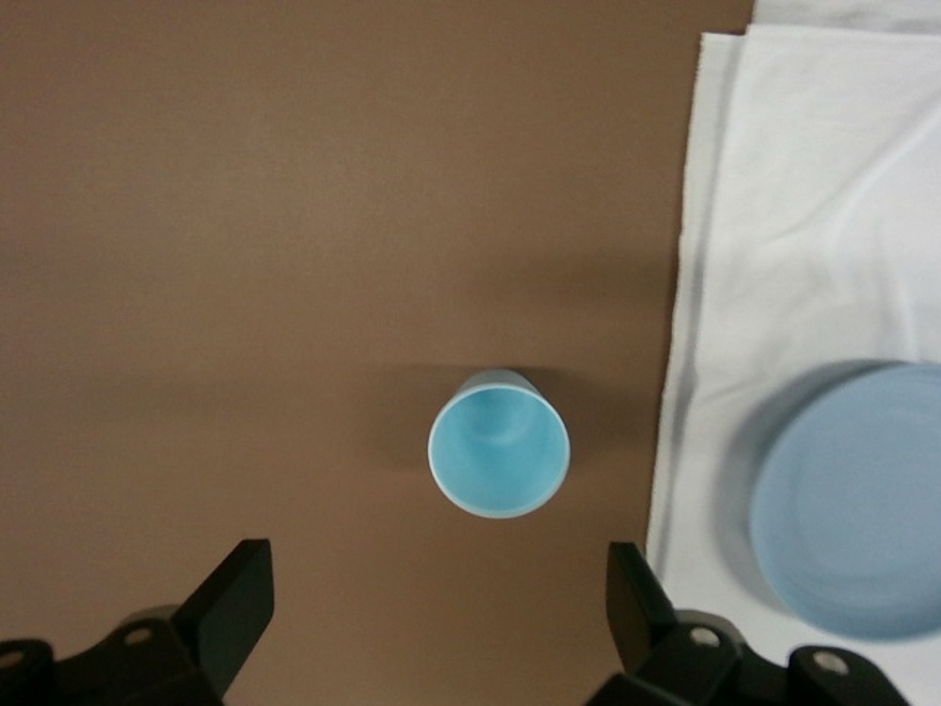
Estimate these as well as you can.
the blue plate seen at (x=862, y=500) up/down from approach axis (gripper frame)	down: 5.3 cm
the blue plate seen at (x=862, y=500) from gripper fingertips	35.3 cm
